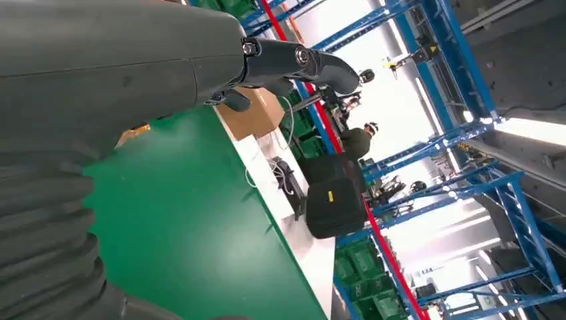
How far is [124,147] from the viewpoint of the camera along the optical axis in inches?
17.05
